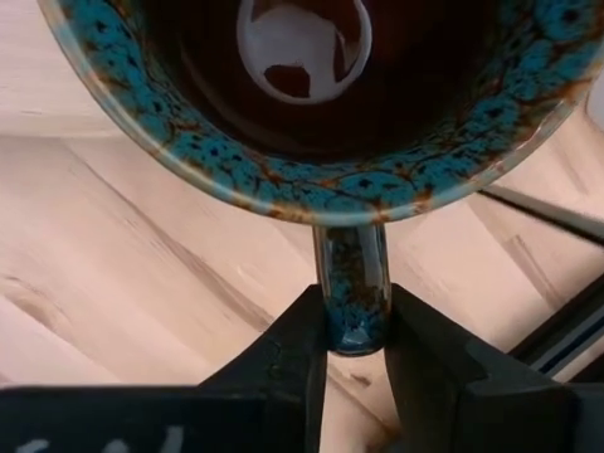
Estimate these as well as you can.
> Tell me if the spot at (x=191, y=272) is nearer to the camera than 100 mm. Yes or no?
no
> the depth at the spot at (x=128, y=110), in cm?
~6.8 cm
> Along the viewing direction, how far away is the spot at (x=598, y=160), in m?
~0.254 m
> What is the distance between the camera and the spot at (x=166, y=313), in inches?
~10.1 in
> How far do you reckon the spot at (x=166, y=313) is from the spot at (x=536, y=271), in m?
~0.245 m
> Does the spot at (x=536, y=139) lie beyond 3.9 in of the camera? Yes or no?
no
